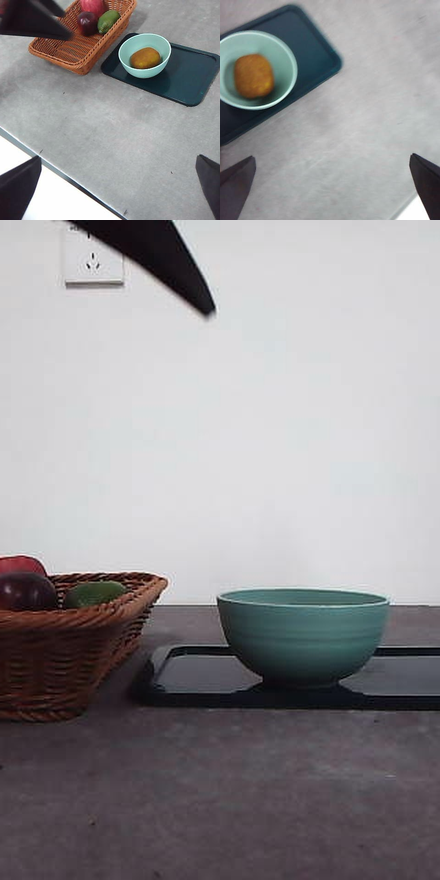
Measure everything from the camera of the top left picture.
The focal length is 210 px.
<question>Give me the in-plane correction for aiming the gripper at the golden fruit at <145, 57>. [mm] Use a full sentence.</question>
<answer>To point right at the golden fruit at <145, 57>, I need to shift 62mm right and 12mm up.</answer>
<question>gap between jaw tips and the dark tray at <189, 74>, in mm? Use a full sentence.</question>
<answer>The Euclidean distance from the gripper fingertips to the dark tray at <189, 74> is 429mm.</answer>
<question>How far should I advance the hand so its fingertips are level with the golden fruit at <145, 57>, in mm? Use a full sentence.</question>
<answer>Along where the gripper points, the separation between its tips and the golden fruit at <145, 57> is 395mm.</answer>
